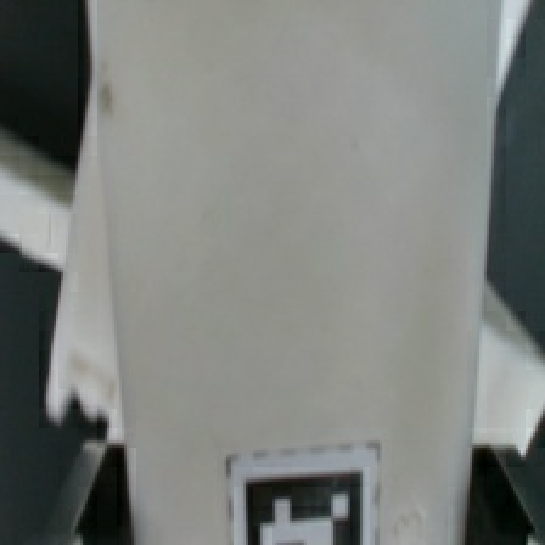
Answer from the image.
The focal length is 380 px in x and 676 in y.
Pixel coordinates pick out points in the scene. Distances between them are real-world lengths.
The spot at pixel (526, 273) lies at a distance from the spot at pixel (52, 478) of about 32 centimetres.
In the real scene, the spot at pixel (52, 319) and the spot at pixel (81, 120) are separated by 8 centimetres, point to point.
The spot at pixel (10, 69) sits 22 centimetres from the camera.
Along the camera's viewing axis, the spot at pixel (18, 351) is 26 centimetres out.
